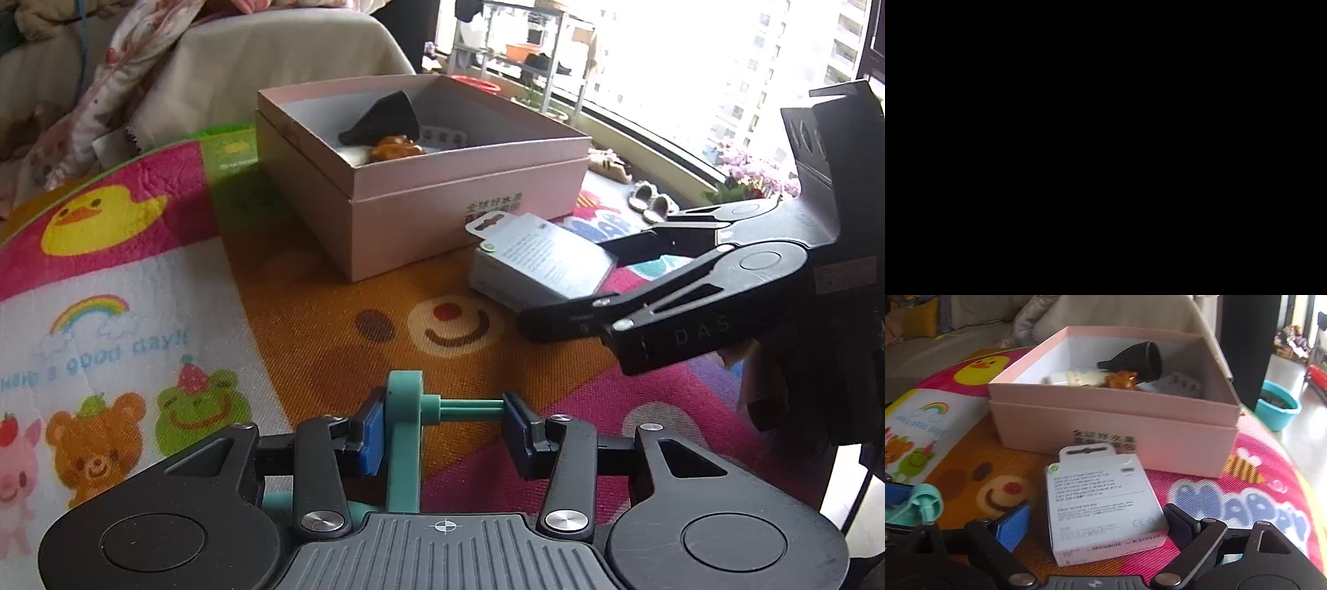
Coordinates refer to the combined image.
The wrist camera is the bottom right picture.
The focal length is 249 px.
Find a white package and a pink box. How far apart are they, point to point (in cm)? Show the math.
White package: pixel (1102, 506), depth ~ 12.5 cm
Pink box: pixel (1111, 420), depth ~ 17.5 cm
Difference across the image ~ 5.0 cm
Depth difference = 17.5 - 12.5 = 5.0 cm
Straight-line distance = sqrt(difference across the image**2 + depth difference**2) = sqrt(5.0**2 + 5.0**2) = 7.1 cm
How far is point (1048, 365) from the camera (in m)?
0.288
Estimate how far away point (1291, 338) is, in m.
2.130
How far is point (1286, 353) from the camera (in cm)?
214.1
